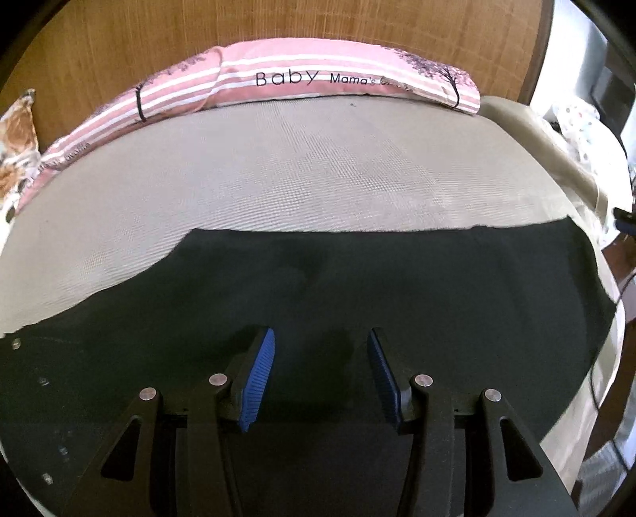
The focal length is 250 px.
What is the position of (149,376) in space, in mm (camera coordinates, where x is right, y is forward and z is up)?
(-102, 110, -64)

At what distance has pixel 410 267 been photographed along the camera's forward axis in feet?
0.567

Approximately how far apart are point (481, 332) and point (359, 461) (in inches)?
4.84

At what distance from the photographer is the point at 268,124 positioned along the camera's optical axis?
276mm

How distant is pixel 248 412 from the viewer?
70mm

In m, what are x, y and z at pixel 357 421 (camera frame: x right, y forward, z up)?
(0.020, 0.113, -0.082)

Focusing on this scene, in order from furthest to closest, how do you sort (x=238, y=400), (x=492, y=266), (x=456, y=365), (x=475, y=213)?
(x=475, y=213)
(x=492, y=266)
(x=456, y=365)
(x=238, y=400)

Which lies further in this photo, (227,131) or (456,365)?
(227,131)

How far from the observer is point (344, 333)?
0.140 meters

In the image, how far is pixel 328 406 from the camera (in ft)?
0.382

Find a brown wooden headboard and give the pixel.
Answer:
[278,24]

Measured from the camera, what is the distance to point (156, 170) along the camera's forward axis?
22.3 centimetres

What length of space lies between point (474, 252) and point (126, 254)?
12.09 inches

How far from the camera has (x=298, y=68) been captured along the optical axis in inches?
11.07

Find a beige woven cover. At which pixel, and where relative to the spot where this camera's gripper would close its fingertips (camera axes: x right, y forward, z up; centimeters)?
(318, 170), offset (-0.2, 9.8, 13.1)

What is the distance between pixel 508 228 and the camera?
0.700 feet

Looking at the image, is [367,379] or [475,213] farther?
[475,213]

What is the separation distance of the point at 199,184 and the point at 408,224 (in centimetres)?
20.0

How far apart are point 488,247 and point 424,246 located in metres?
0.075
